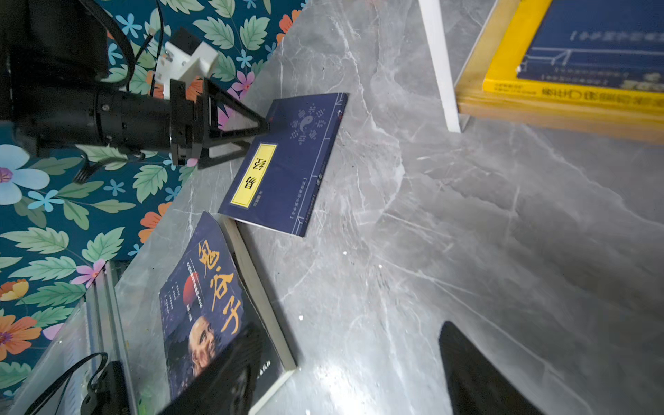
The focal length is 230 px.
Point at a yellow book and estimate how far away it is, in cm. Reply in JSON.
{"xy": [501, 81], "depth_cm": 17.2}
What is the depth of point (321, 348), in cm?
21.2
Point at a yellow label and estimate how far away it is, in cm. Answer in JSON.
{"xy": [250, 183], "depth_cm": 31.6}
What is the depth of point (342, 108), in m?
0.308
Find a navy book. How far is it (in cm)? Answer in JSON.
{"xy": [598, 40], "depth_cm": 13.0}
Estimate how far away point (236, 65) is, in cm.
50.1
